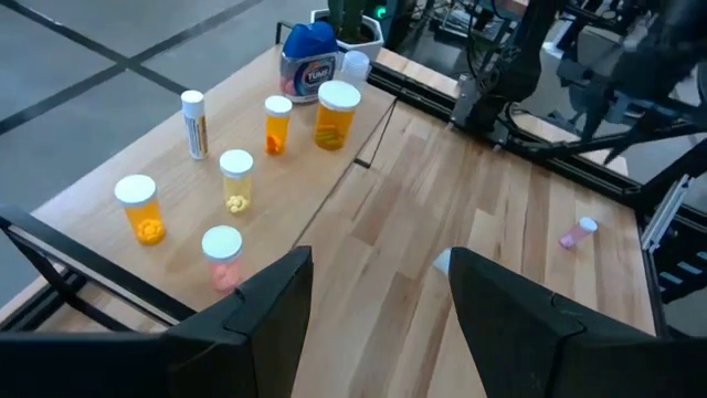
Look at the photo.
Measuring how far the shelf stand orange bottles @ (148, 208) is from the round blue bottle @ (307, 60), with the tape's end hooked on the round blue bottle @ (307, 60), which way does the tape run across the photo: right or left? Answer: Left
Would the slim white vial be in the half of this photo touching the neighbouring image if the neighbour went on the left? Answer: Yes
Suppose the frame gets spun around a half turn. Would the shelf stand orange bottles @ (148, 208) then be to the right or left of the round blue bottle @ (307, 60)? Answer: Right
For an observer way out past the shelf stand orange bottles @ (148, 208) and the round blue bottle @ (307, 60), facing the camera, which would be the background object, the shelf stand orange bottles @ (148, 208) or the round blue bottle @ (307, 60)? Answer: The shelf stand orange bottles
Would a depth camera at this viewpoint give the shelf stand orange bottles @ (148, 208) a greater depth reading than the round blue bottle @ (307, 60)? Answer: No
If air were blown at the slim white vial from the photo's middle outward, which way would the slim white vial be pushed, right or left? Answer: Left
